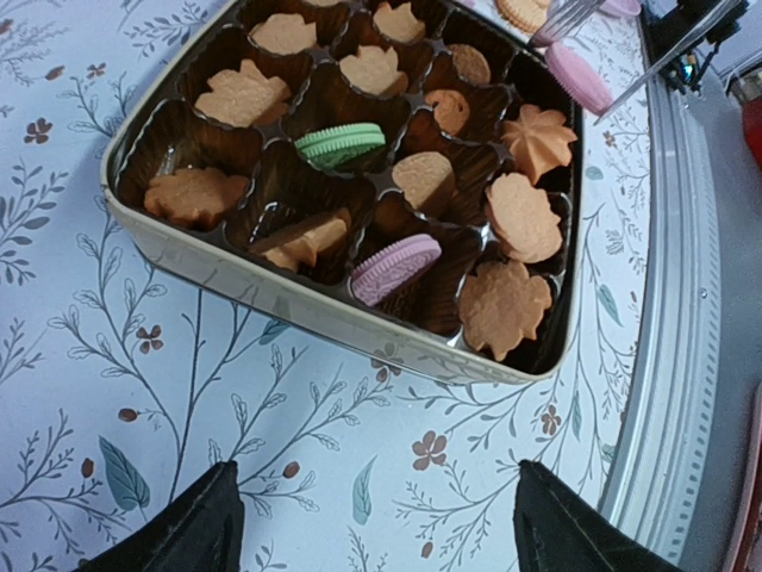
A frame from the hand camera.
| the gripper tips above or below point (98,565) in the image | above |
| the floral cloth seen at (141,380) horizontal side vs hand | left |
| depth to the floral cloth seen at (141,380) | 14.2 centimetres |
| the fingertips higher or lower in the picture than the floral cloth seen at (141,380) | lower |
